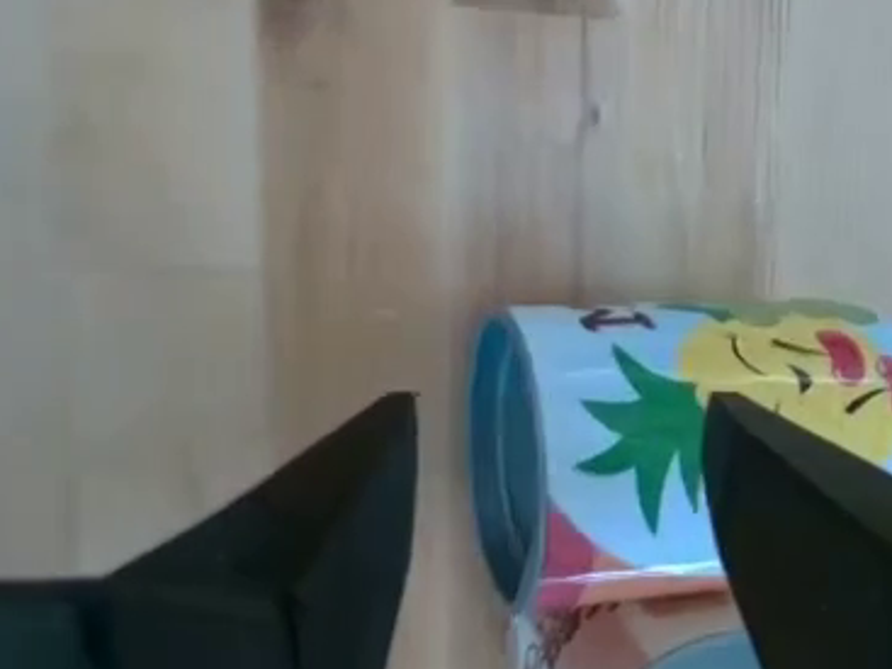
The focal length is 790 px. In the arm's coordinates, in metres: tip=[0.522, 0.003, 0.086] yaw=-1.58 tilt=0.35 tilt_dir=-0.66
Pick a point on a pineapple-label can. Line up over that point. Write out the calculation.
Pineapple-label can: at (613, 417)
Going straight down, the gripper lands at: (459, 339)
Offset right in the picture ≈ 0.018 m
Offset up in the picture ≈ -0.006 m
Picture right, in the arm's axes = (cos(yaw), sin(yaw)) = (cos(-1.58), sin(-1.58)) = (-0.009, -1.000)
Picture up, in the arm's axes = (-sin(yaw), cos(yaw)) = (1.000, -0.009)
Move = offset right · picture right + offset up · picture up = 0.018 · (-0.009, -1.000) + (-0.006) · (1.000, -0.009) = (-0.006, -0.018) m
Target = tip + move = (0.522, 0.003) + (-0.006, -0.018) = (0.516, -0.015) m
Length of the move = √((-0.006)² + (-0.018)²) = 0.019 m
Already lined up (within 0.02 m)? 0.019 < 0.02, so yes
